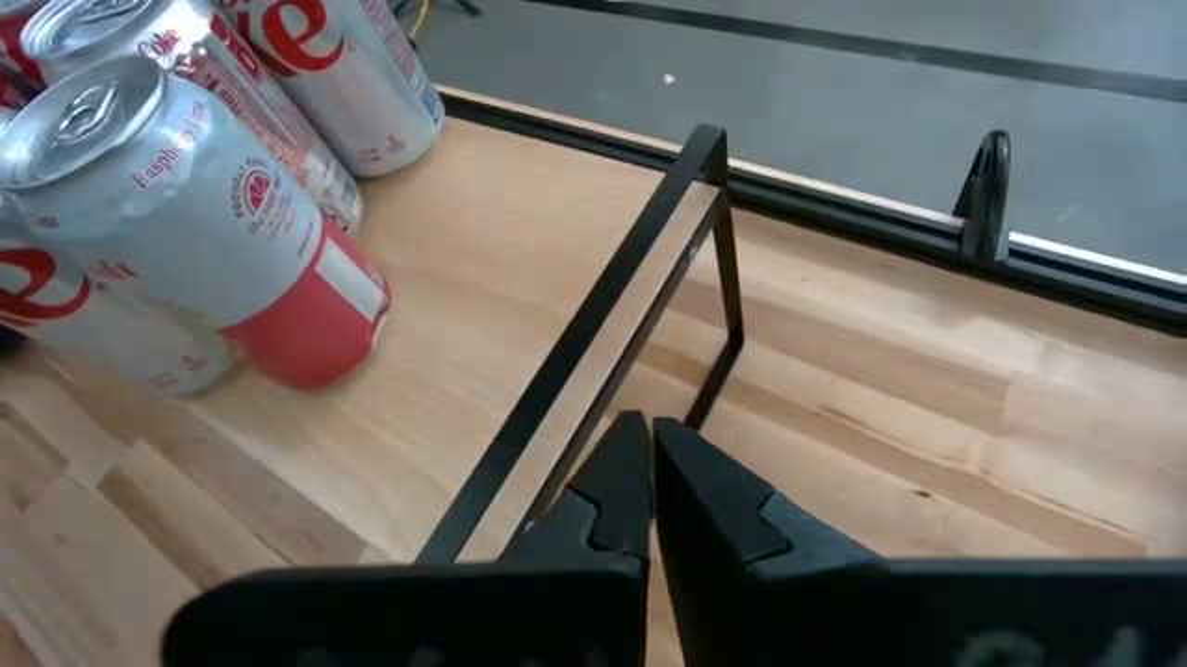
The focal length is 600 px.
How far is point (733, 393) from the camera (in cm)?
37.3
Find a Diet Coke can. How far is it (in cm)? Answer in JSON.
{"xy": [331, 45], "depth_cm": 25.0}
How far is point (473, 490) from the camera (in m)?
0.180
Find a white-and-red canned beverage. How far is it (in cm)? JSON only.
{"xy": [151, 188], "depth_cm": 16.8}
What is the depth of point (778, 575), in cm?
5.5
